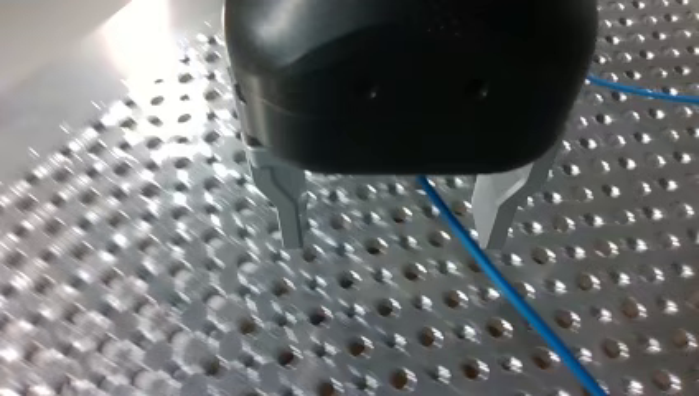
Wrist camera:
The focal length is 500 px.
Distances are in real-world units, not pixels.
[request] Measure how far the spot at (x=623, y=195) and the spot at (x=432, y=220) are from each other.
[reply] 3.6 inches
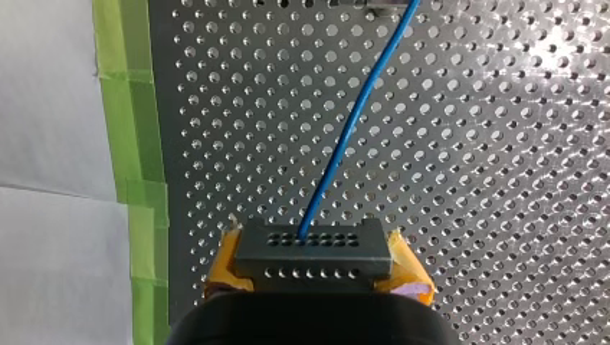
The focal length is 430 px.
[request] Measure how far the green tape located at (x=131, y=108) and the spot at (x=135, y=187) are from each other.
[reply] 3.0 inches
